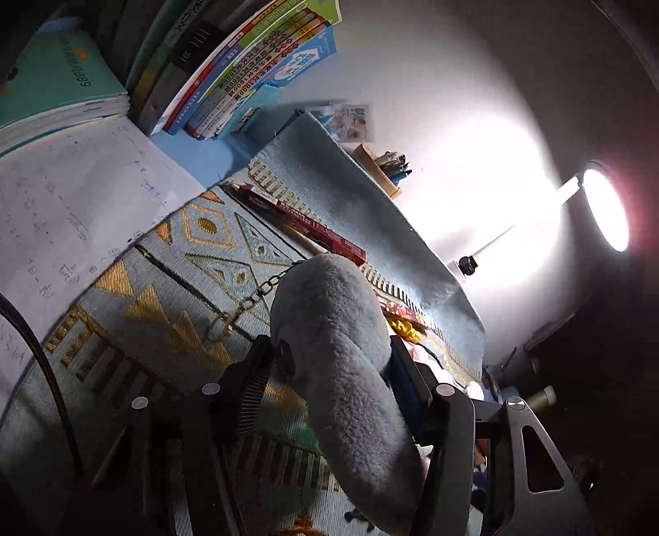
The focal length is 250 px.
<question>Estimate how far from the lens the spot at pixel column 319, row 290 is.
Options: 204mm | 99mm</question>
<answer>99mm</answer>
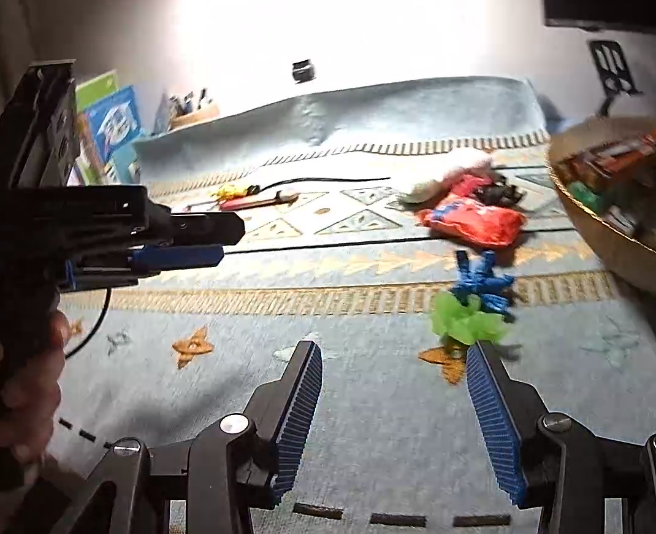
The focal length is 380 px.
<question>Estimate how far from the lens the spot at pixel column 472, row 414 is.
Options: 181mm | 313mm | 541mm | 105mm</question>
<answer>181mm</answer>
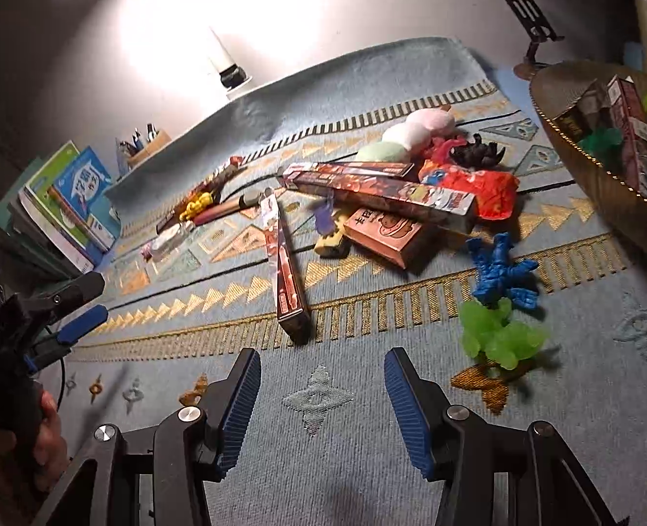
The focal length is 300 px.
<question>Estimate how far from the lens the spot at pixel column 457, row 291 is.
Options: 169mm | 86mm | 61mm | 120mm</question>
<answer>169mm</answer>
